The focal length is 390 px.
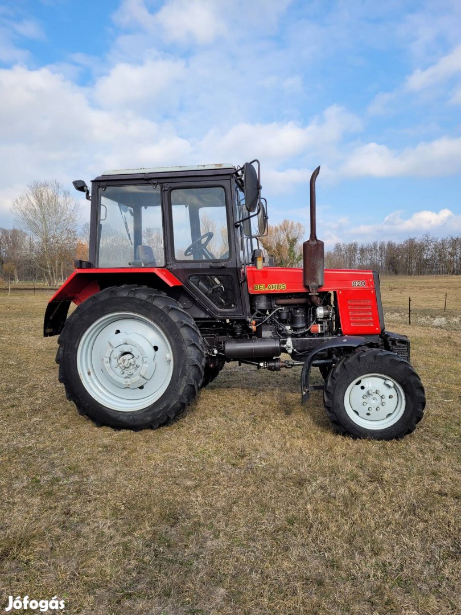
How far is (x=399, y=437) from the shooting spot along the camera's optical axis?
3.31 metres

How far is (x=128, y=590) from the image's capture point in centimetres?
183

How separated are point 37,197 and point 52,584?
39.6 metres

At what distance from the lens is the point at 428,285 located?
31203 mm

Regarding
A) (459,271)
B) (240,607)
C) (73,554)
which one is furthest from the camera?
(459,271)

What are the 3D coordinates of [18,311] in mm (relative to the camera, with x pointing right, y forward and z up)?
(-8909, 16203, -155)

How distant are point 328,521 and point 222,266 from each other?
2.36 meters

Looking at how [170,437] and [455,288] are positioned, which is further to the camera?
[455,288]

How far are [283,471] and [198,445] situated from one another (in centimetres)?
82

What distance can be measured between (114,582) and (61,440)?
184cm

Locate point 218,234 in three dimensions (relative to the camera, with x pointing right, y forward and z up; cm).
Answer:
(-12, 390, 73)

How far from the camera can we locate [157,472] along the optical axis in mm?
2869

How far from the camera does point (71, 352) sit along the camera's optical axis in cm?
367

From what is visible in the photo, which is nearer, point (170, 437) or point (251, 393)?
point (170, 437)

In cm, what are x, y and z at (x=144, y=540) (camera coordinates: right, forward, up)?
(-48, 215, -130)

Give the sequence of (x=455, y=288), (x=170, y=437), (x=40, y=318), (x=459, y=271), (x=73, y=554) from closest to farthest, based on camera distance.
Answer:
(x=73, y=554), (x=170, y=437), (x=40, y=318), (x=455, y=288), (x=459, y=271)

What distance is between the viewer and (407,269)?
59.0m

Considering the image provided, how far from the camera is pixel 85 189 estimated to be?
390 centimetres

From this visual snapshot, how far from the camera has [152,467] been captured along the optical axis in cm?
295

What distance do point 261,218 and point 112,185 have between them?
5.21 ft

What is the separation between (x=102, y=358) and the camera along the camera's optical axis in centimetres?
376

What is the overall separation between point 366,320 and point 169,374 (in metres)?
2.14
